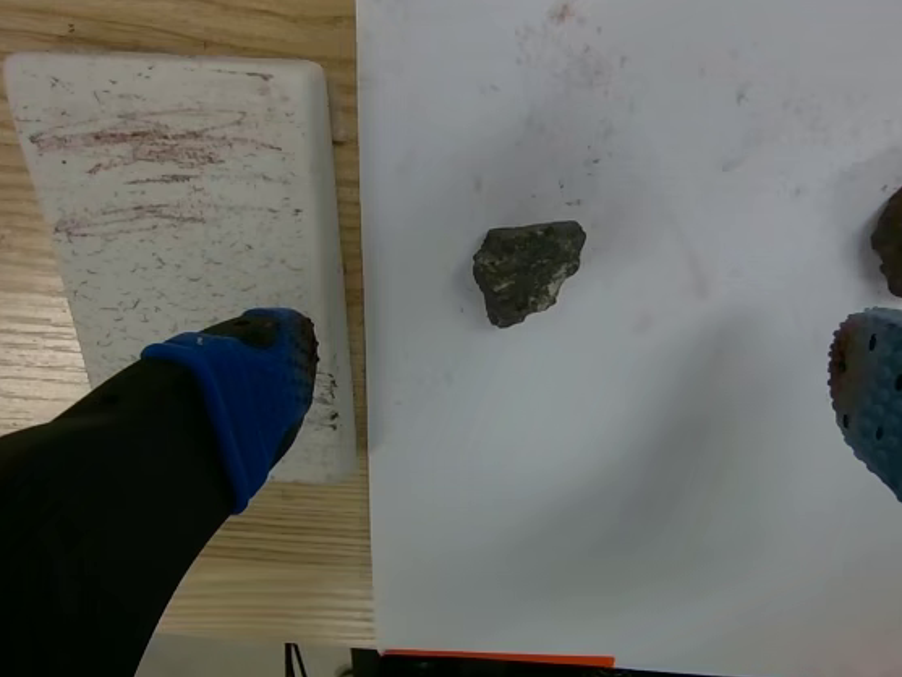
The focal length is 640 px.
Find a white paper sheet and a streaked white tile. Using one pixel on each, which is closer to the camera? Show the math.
White paper sheet: at (645, 506), depth ≈ 17.7 cm
Streaked white tile: at (161, 230), depth ≈ 13.4 cm
Depths: 13.4 < 17.7
Closer: streaked white tile
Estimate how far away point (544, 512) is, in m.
0.179
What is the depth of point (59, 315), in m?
0.157
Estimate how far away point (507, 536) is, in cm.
18.3
